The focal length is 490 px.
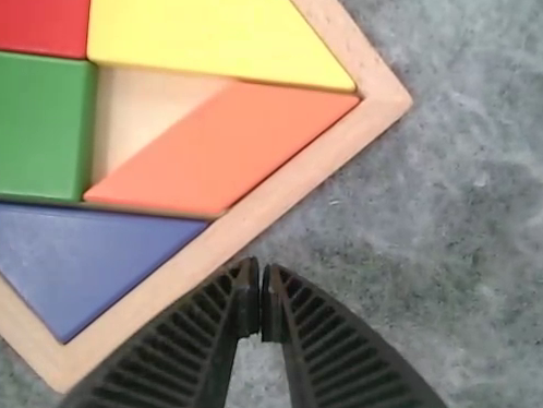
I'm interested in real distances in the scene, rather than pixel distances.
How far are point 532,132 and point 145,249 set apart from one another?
11.3cm

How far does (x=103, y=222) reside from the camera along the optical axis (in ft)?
0.426

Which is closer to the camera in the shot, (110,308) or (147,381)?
(147,381)

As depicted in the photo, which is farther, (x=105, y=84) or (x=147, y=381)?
(x=105, y=84)

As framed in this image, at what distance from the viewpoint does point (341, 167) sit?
0.458 ft

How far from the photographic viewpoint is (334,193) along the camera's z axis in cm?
14.0

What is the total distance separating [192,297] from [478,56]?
102 millimetres

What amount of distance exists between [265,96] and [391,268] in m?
0.061

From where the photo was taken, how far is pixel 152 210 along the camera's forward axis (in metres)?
0.131

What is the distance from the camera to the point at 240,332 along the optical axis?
117 millimetres

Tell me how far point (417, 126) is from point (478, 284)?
50mm

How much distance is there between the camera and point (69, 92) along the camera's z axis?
0.126 metres

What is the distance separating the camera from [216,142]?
0.424 ft

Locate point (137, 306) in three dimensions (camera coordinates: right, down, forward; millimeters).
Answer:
(-35, 27, 132)

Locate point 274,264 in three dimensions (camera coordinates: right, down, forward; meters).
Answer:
(0.001, 0.017, 0.135)

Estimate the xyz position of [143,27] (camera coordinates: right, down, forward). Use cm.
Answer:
(-3.2, -4.4, 12.5)

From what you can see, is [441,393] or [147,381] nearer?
[147,381]

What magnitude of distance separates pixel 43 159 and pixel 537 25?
0.457 feet

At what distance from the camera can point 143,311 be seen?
132 millimetres

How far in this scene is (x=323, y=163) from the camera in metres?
0.131

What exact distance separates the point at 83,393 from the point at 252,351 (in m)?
0.063
